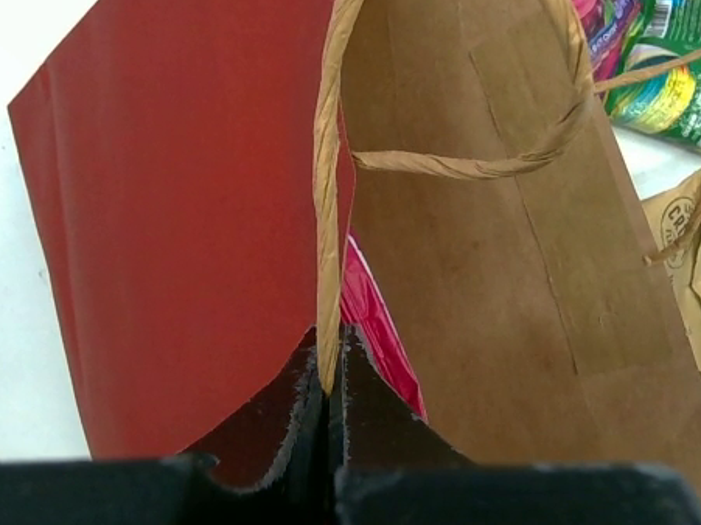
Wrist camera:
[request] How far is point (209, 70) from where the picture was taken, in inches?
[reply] 8 in.
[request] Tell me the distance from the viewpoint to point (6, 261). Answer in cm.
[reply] 41 cm.
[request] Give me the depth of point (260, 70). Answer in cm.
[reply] 18 cm.
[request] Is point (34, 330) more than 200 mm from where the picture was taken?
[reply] Yes.
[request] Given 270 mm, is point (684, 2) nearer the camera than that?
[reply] No.
